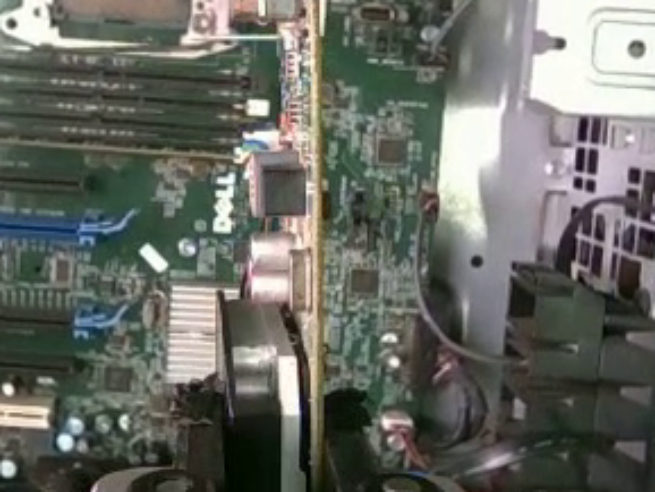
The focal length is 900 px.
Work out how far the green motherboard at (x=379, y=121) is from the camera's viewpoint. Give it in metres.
0.394 m
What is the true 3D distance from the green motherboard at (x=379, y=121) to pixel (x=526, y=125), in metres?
0.072 m
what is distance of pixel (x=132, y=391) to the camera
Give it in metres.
0.399 m
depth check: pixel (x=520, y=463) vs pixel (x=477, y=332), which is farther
Pixel (x=477, y=332)
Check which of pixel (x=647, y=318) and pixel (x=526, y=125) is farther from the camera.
Pixel (x=526, y=125)
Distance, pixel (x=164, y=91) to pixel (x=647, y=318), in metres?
0.209 m
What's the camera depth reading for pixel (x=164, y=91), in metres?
0.377 m
